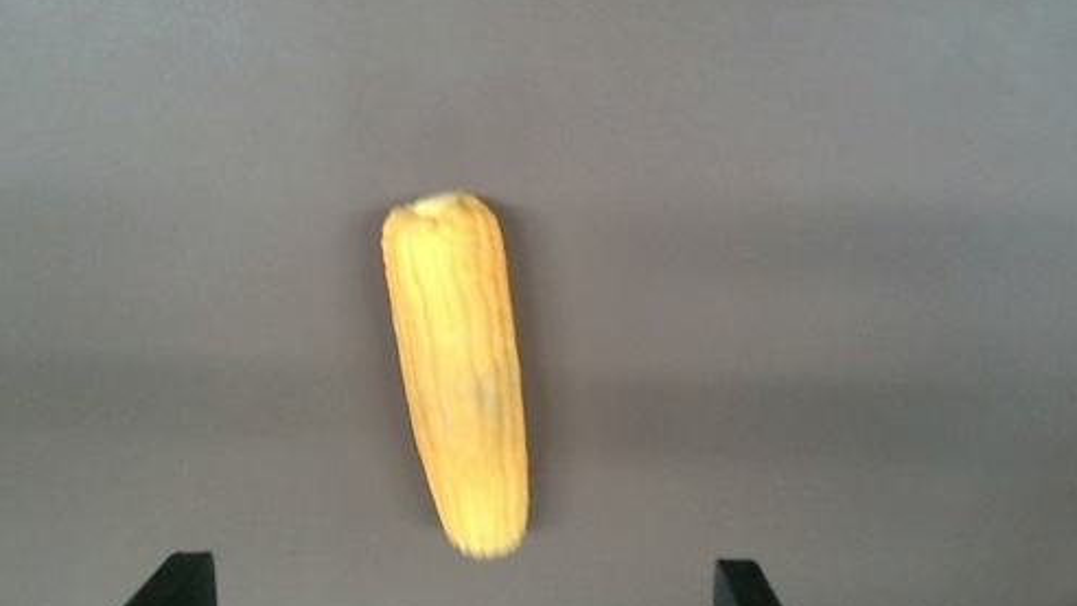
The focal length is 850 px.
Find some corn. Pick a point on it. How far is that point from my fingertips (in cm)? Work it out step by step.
Where the fingertips would meet: pixel (473, 578), depth: about 16.4 cm
Corn: pixel (443, 243), depth: about 33.1 cm
Ahead = object depth - fingertip depth = 33.1 - 16.4 = 16.7 cm
Right of the fingertips: about -2.2 cm
Down from the fingertips: about -7.0 cm
Distance = sqrt(ahead^2 + right^2 + down^2) = sqrt(16.7^2 + (-2.2)^2 + (-7.0)^2) = 18.2 cm
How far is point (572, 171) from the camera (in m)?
0.36
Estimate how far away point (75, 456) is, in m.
0.40
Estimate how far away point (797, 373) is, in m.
0.38
